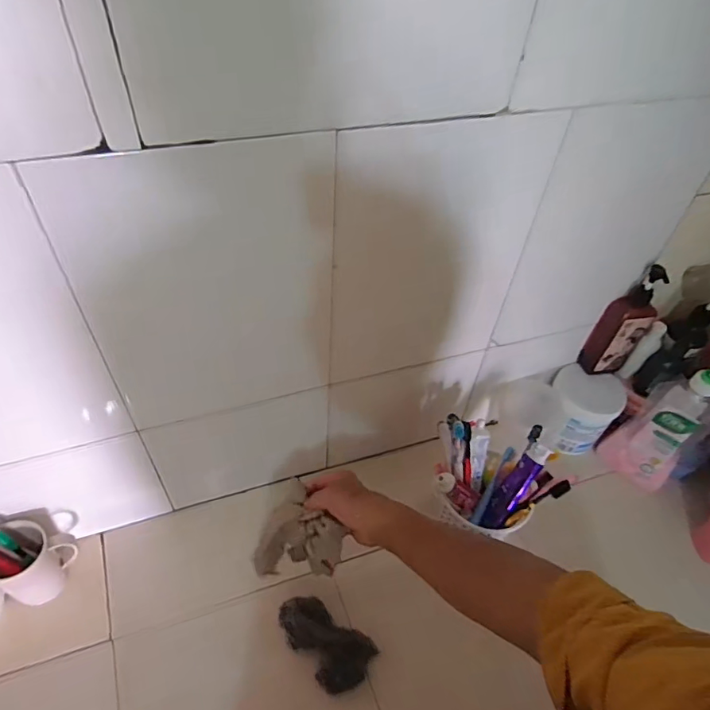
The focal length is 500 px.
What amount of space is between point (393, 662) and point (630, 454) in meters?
0.51

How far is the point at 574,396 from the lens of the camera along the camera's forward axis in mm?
845

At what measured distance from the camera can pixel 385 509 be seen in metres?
0.54

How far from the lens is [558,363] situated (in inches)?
34.39

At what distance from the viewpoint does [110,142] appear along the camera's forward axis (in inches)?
15.44

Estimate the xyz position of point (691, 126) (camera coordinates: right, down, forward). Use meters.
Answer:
(0.380, -0.254, 0.597)

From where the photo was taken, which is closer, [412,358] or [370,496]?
[370,496]

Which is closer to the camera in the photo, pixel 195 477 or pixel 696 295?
pixel 195 477

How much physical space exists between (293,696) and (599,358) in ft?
2.23

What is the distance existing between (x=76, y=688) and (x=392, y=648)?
391 millimetres

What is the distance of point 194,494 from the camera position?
2.410 ft

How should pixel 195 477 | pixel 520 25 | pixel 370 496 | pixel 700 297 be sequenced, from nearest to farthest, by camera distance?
pixel 520 25 < pixel 370 496 < pixel 195 477 < pixel 700 297

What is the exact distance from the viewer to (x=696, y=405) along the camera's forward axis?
2.414ft

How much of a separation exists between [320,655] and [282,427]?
1.014 feet

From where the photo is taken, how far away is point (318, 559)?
575 mm

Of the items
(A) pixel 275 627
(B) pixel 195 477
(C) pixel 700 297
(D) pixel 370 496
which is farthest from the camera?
(C) pixel 700 297

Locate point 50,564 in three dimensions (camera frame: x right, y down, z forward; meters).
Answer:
(-0.409, 0.284, 0.644)

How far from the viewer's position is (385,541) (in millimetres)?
533

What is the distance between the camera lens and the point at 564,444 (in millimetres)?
852

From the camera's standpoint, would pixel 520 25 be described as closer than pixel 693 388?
Yes

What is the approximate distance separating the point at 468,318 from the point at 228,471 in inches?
16.47

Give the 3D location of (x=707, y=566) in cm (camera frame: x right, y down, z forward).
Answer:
(53.1, 32.1, 73.0)

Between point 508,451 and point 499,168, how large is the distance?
392mm
